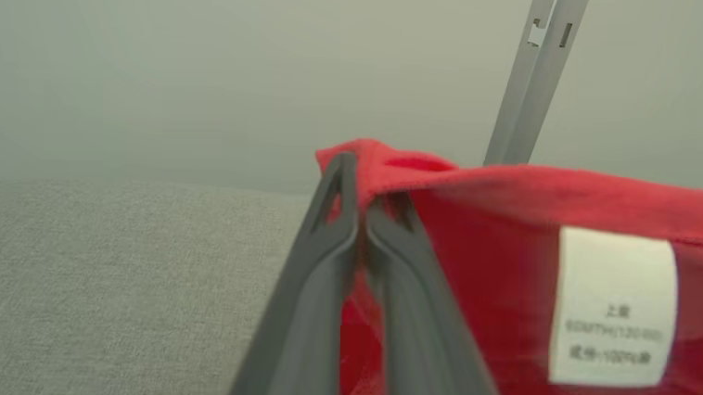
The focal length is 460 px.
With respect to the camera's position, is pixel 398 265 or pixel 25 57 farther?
pixel 25 57

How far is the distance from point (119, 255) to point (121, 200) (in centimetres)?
6.9

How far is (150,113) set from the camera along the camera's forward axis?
2.168 feet

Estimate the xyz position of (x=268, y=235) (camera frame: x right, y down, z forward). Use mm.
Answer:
(-63, 29, 350)

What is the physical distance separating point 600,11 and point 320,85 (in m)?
0.408

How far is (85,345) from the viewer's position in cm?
25.2

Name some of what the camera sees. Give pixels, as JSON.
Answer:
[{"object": "care label", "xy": [610, 307]}]

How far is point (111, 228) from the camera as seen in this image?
13.22 inches

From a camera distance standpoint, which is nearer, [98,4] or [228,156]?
[98,4]

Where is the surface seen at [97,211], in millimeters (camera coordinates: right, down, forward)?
(-197, 11, 349)

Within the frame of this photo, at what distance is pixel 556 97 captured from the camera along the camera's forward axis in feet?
2.231

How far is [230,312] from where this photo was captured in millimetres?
283

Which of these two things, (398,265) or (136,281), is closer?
(398,265)

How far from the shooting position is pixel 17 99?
63.7cm

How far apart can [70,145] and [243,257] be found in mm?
521

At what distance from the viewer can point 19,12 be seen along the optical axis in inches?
22.39

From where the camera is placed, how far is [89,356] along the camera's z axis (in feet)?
0.813

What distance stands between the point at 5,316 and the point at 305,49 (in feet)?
1.556
